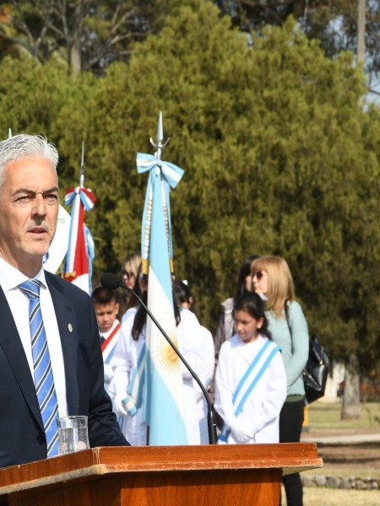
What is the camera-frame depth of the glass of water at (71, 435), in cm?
330.1
